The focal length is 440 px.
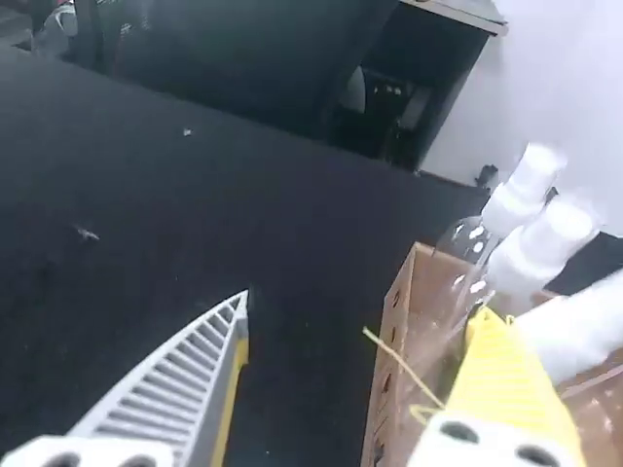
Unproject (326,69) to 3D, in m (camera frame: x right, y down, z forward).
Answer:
(0.038, -0.234, 0.655)

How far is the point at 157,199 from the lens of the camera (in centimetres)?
35.2

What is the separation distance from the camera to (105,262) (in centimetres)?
29.3

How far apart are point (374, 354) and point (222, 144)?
254 mm

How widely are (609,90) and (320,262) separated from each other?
1.363 metres

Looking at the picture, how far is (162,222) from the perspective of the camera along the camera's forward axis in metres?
0.334

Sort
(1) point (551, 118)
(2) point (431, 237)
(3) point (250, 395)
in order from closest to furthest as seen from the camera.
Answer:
(3) point (250, 395)
(2) point (431, 237)
(1) point (551, 118)

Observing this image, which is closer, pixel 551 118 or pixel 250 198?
pixel 250 198

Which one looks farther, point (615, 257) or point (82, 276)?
point (615, 257)

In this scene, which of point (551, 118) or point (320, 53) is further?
point (551, 118)

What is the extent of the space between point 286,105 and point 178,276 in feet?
1.487

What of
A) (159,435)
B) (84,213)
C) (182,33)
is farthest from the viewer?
(182,33)

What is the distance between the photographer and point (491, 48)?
1.437 metres

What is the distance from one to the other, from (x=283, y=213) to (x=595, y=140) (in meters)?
1.323

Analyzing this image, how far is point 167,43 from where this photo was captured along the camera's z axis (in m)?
0.630

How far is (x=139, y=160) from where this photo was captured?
38.6cm

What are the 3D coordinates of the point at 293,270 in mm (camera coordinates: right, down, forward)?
(-5, 32, 329)

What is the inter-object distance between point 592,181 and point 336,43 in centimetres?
107.0

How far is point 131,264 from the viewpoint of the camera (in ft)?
0.974

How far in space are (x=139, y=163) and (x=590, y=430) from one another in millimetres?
389

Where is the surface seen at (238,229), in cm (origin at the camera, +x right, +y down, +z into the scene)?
(-4.9, 0.1, 35.1)

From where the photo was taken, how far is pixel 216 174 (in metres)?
0.398

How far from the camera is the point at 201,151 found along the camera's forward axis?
419 millimetres
